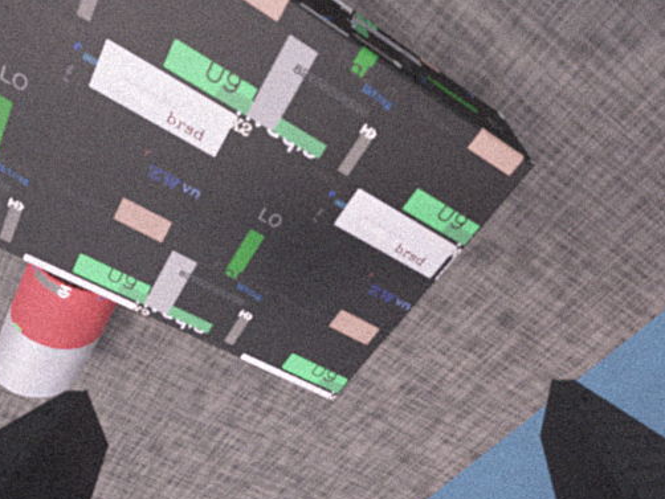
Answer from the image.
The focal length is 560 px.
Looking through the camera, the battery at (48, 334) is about 0.206 m away.
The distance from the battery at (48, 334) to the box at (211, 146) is 0.106 m.
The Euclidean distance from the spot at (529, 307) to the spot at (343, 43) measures 0.144 m.
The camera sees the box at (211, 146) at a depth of 0.151 m.
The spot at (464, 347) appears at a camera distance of 0.242 m.
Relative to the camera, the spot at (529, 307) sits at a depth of 0.229 m.
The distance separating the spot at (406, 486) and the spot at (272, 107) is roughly 0.227 m.
